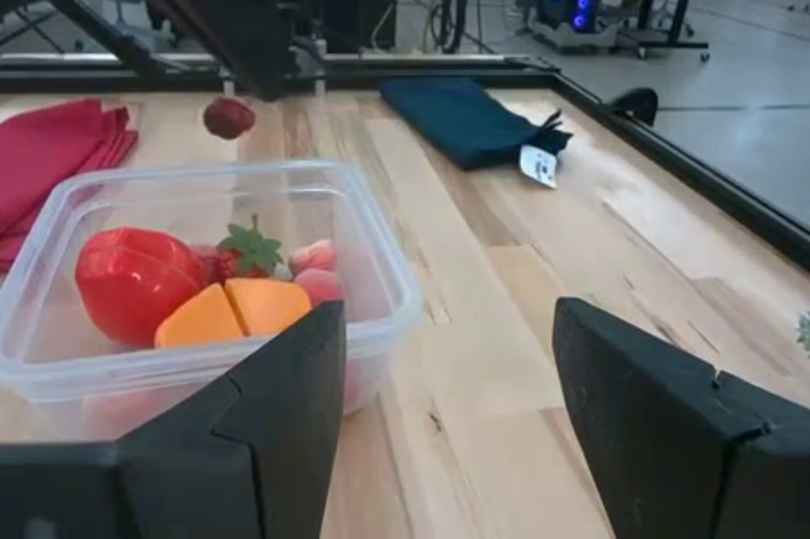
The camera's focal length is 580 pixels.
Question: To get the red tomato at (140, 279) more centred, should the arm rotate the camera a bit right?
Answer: No.

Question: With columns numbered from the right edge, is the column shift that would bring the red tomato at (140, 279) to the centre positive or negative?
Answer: Negative.

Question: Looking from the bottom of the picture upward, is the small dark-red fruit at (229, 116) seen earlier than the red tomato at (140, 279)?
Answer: No.

